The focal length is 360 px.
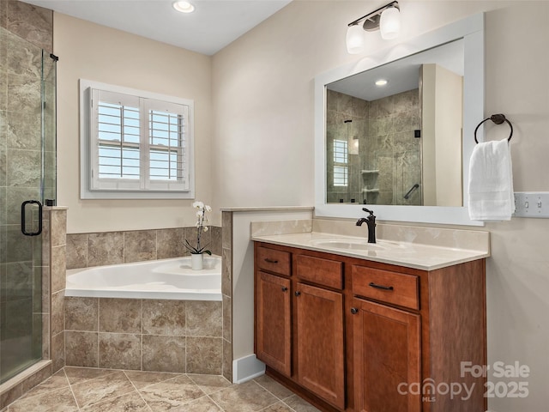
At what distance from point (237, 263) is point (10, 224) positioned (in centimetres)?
141

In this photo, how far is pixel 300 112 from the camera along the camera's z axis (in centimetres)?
278

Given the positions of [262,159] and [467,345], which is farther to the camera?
[262,159]

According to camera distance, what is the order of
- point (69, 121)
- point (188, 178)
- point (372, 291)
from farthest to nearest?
1. point (188, 178)
2. point (69, 121)
3. point (372, 291)

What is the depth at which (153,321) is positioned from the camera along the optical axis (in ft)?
7.86

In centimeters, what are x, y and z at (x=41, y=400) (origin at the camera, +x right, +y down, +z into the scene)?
(-135, 112, 207)

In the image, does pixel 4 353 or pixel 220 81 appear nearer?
pixel 4 353

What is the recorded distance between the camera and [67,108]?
3.06m

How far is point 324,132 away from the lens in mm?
2562

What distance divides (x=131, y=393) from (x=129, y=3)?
9.39ft

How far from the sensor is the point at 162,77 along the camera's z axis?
140 inches

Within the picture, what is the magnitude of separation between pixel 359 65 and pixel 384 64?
7.4 inches

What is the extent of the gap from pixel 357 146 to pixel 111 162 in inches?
85.9

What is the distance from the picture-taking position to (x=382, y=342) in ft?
5.08

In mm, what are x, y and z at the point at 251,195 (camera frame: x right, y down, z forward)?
(-211, -100, 3324)

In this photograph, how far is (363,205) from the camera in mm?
2314

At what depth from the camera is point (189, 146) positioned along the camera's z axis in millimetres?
3697

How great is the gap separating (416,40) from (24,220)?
8.57 ft

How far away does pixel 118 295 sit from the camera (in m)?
2.40

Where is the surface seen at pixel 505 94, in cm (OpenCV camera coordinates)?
(107, -51, 165)

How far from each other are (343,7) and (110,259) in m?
2.80

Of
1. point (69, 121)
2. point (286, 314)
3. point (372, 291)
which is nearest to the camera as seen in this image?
point (372, 291)
